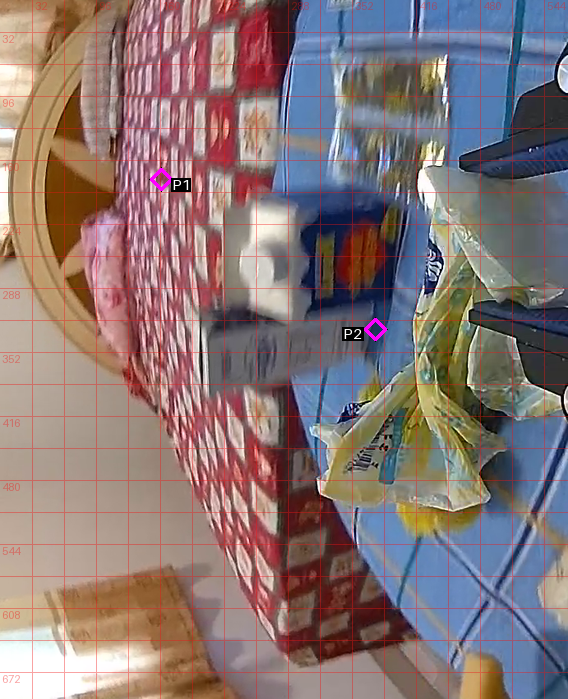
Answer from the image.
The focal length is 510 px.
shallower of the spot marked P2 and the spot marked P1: the spot marked P2
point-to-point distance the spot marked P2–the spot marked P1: 0.915 m
